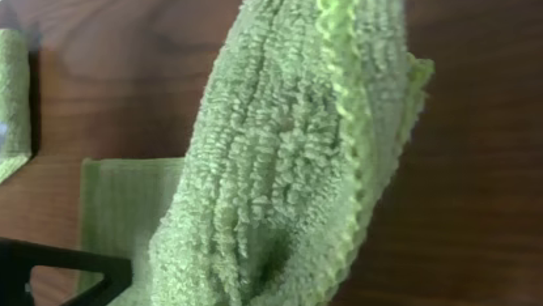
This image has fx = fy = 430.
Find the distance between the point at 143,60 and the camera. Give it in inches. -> 11.2 inches
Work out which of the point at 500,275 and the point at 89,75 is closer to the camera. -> the point at 500,275
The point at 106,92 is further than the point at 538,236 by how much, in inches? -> 5.8 inches
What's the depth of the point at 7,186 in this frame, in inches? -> 13.8 inches
